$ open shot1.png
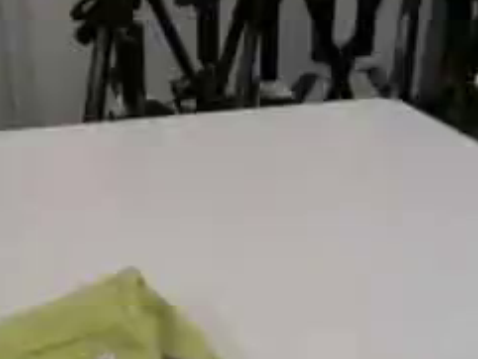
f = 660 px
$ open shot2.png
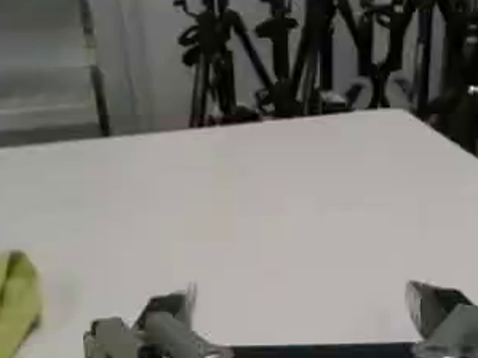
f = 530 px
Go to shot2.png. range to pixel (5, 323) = 356 mm
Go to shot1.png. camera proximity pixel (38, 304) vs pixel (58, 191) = pixel (38, 304)
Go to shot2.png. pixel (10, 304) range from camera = 371 mm
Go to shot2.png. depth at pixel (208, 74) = 1235 mm
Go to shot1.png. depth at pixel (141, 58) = 1062 mm
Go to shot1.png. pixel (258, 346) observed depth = 295 mm
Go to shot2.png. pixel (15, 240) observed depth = 476 mm
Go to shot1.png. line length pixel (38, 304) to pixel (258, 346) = 114 mm
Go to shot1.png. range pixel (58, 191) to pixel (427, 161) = 276 mm
